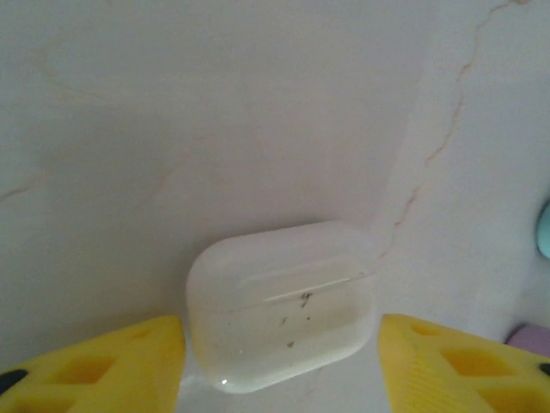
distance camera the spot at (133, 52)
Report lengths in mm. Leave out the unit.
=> 82
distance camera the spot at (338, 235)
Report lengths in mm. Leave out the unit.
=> 97
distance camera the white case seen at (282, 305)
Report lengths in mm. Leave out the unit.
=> 88
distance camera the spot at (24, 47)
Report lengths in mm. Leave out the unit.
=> 73
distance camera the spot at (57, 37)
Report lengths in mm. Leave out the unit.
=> 76
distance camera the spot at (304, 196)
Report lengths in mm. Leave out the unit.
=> 109
